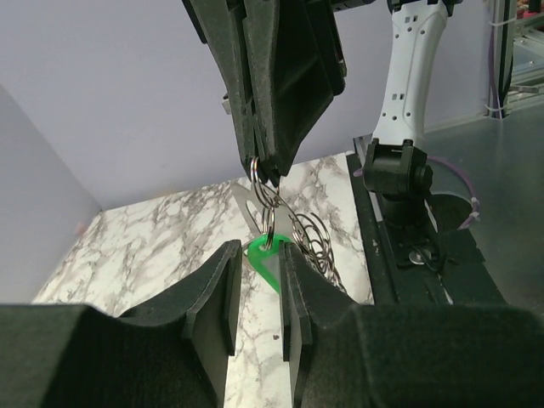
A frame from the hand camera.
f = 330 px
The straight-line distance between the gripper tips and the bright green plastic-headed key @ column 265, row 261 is 0.8 cm.
